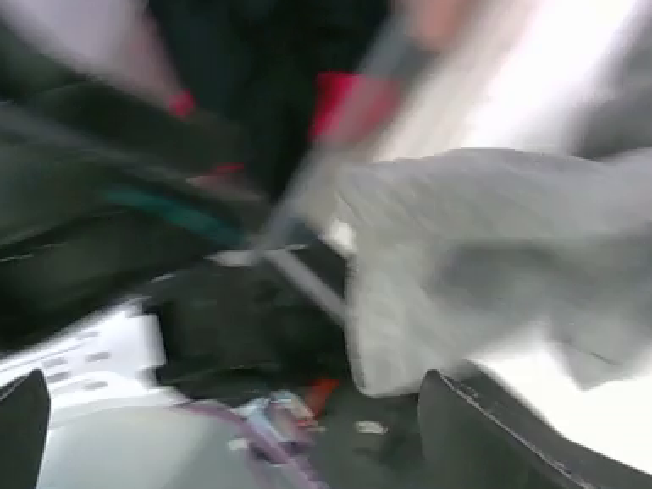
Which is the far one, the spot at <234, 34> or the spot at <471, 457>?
The spot at <234, 34>.
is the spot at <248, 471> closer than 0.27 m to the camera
No.
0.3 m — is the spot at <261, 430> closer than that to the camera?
No.
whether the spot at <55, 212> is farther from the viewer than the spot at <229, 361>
No.
